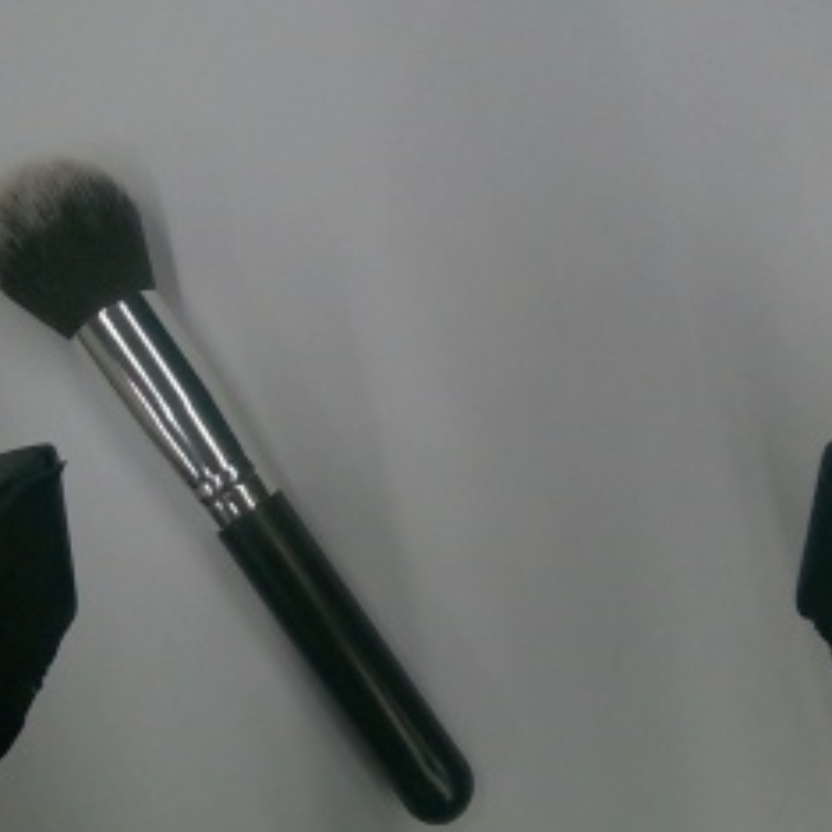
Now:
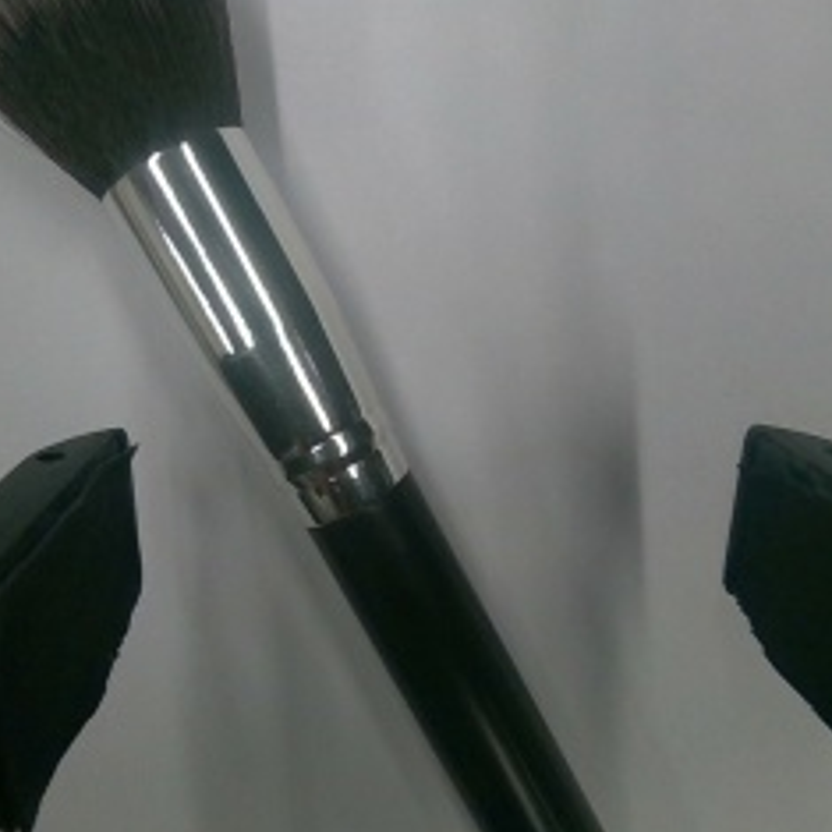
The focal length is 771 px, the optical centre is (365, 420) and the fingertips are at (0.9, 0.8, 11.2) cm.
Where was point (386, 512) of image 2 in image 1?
[265, 514]
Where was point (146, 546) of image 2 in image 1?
[80, 565]
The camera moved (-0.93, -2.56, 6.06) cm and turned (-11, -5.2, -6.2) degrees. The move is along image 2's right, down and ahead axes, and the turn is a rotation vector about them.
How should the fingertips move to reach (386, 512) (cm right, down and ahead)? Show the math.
Same point in image 1: (265, 514)
Lens distortion: small
Without the rotation = (265, 514) rotated by (11, 5.2, 6.2) degrees = (334, 358)
Parallax in y = 358 - 512 = -154 px
Pixels from centre = 358 - 420 = -62 px
Depth = (focal length * move down - pixels from centre * move ahead) / parallax = (771 * (-2.56) - (-62) * 6.06) / (-154) = (-1973.76 - (-375.72)) / (-154) = -1598.04 / (-154) = 10.4 cm
Right of the camera = (x - centre x) * depth / focal length = (386 - 365) * 10.4 / 771 = 0.3 cm
Down from the camera = (y - centre y) * depth / focal length = (512 - 420) * 10.4 / 771 = 1.2 cm
From the fingertips = (right, down, depth) - fingertips = (0.3, 1.2, 10.4) - (0.9, 0.8, 11.2) = (-0.6, 0.4, -0.8) cm
Between the fingers? yes
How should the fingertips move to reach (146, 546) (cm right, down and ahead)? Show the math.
Same point in image 1: (80, 565)
Lens distortion: small
Without the rotation = (80, 565) rotated by (11, 5.2, 6.2) degrees = (155, 387)
Parallax in y = 387 - 546 = -159 px
Pixels from centre = 387 - 420 = -33 px
Depth = (focal length * move down - pixels from centre * move ahead) / parallax = (771 * (-2.56) - (-33) * 6.06) / (-159) = (-1973.76 - (-199.98)) / (-159) = -1773.78 / (-159) = 11.2 cm
Right of the camera = (x - centre x) * depth / focal length = (146 - 365) * 11.2 / 771 = -3.2 cm
Down from the camera = (y - centre y) * depth / focal length = (546 - 420) * 11.2 / 771 = 1.8 cm
From the fingertips = (right, down, depth) - fingertips = (-3.2, 1.8, 11.2) - (0.9, 0.8, 11.2) = (-4.1, 1.0, 0.0) cm
Between the fingers? maybe
